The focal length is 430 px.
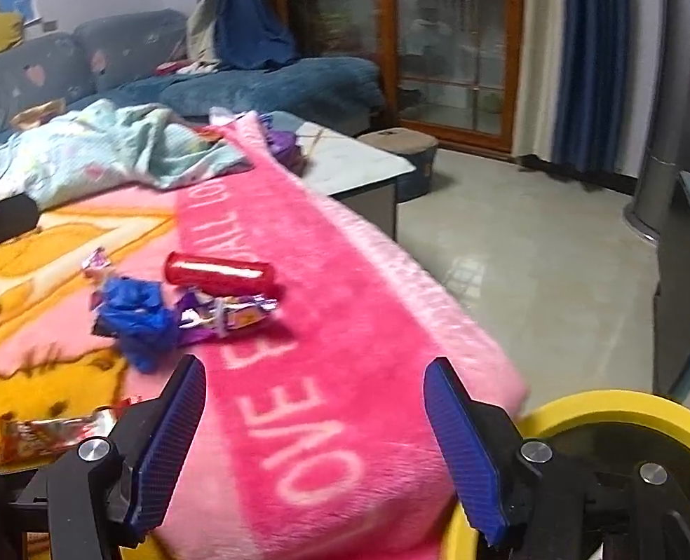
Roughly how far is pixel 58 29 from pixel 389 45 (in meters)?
2.287

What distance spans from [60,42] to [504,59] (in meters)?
2.727

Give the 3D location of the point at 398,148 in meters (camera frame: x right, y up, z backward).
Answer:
(0.215, 0.515, -1.631)

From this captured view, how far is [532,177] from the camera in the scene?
6.505 ft

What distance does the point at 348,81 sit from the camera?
6.781 ft

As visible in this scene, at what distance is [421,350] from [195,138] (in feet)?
1.543

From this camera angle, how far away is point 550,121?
175.6 centimetres

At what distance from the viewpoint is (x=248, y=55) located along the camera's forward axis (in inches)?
89.74

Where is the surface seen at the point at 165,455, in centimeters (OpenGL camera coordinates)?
(-3.8, -3.8, -8.2)

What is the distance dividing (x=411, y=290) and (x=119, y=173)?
0.467 metres

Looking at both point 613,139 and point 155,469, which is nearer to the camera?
point 155,469

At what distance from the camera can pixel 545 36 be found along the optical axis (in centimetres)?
158.2

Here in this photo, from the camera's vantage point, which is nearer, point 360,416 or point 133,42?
point 360,416

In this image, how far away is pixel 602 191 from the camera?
1.845 m

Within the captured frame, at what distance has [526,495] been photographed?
0.069m

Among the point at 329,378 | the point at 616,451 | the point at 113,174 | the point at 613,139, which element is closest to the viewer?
the point at 329,378

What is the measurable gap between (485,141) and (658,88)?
106.7 cm

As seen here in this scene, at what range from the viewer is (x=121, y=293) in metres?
0.283

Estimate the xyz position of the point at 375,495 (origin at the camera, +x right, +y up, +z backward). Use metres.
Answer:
(0.018, -0.117, -0.213)

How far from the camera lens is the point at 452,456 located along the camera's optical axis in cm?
9.4

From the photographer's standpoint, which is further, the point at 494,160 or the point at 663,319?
the point at 494,160

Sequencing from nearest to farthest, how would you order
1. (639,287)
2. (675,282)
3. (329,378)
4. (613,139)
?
(329,378)
(675,282)
(639,287)
(613,139)

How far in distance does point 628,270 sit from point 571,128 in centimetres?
77.7
